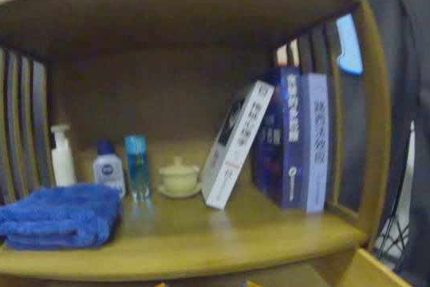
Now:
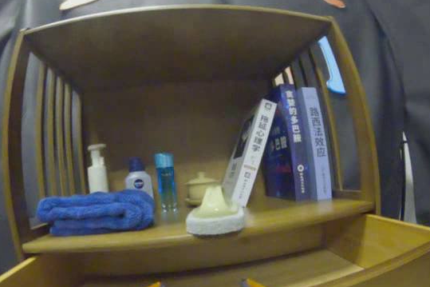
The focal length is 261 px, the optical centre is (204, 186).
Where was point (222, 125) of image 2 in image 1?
[209, 100]
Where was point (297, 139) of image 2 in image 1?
[293, 137]
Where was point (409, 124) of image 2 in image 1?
[420, 113]
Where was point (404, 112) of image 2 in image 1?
[416, 100]
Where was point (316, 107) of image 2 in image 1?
[322, 99]
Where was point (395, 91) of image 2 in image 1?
[410, 76]
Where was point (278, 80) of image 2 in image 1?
[280, 55]
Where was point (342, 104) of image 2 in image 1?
[355, 84]
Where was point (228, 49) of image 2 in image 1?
[221, 16]
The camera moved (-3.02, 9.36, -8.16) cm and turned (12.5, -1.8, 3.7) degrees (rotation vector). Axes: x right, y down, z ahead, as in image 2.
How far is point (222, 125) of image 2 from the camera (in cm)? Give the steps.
Same point in image 1: (209, 100)
Lens distortion: too large to triangulate
Depth by eye ≈ 68.5 cm
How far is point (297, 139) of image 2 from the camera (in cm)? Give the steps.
Same point in image 1: (293, 137)
Lens distortion: too large to triangulate
Depth by eye ≈ 48.9 cm
